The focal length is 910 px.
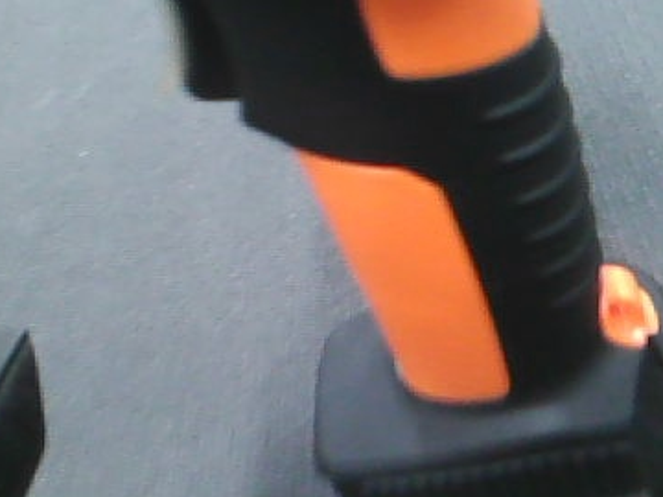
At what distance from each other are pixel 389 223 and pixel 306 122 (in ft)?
0.076

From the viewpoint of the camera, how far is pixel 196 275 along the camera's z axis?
0.279 metres

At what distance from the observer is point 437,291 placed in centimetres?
15.8

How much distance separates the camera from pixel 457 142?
134mm

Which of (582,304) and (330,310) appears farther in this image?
(330,310)

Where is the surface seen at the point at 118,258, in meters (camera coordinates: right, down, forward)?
(-0.069, 0.003, 0.296)

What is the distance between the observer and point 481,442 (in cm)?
18.0

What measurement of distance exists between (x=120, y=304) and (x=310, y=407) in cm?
7.9

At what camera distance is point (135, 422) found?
24.7 centimetres

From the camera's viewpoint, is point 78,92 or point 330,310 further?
point 78,92

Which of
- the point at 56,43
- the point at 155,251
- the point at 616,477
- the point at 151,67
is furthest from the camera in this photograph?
the point at 56,43

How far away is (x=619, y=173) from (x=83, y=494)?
0.545ft

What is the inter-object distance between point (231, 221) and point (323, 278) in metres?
0.046

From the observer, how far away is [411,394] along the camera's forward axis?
195 millimetres

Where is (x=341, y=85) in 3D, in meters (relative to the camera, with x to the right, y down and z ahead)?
(0.001, -0.023, 0.129)

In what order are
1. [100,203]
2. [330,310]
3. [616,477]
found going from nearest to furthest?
1. [616,477]
2. [330,310]
3. [100,203]

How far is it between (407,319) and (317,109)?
4.9 centimetres

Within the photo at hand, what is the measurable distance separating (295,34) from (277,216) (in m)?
0.164

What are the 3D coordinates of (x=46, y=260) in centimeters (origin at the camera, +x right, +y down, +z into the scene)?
(-9.5, 0.4, 30.7)

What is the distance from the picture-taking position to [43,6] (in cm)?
45.3

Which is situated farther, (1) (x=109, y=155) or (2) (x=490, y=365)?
(1) (x=109, y=155)

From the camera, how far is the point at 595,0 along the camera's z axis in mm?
316

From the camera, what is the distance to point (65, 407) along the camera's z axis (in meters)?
0.258
